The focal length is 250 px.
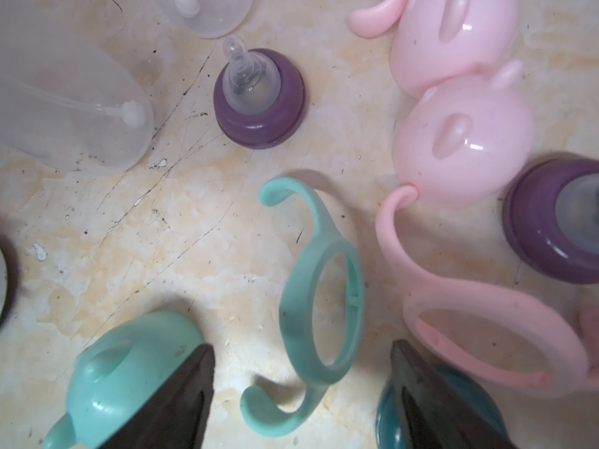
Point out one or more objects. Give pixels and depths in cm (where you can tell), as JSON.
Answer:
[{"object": "teal dome cap", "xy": [124, 373], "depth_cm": 12.7}, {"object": "dark teal collar", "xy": [386, 404], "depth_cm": 14.4}, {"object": "teal two-handled ring", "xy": [321, 296]}, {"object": "pink ring", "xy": [483, 318]}]

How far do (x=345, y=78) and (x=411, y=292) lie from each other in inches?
5.85

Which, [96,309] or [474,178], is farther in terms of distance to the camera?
[96,309]

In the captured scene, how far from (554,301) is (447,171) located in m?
0.100

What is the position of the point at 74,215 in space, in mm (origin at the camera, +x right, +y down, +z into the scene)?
(-178, -7, 198)

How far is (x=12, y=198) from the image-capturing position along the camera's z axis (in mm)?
209

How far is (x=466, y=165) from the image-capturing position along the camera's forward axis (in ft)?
0.415

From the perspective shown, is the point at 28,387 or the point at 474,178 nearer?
the point at 474,178

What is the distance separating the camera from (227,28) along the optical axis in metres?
0.201

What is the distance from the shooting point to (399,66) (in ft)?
0.562

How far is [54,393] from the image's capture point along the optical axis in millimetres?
179

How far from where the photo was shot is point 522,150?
12.5 centimetres

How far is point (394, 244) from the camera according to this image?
5.25 inches

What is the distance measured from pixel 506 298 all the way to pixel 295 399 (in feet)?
0.415

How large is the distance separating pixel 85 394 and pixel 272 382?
9.6 cm

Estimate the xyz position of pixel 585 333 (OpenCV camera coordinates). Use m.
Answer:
(0.159, 0.057, 0.140)

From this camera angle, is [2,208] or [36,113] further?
[2,208]

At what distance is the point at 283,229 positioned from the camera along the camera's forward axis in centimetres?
17.4
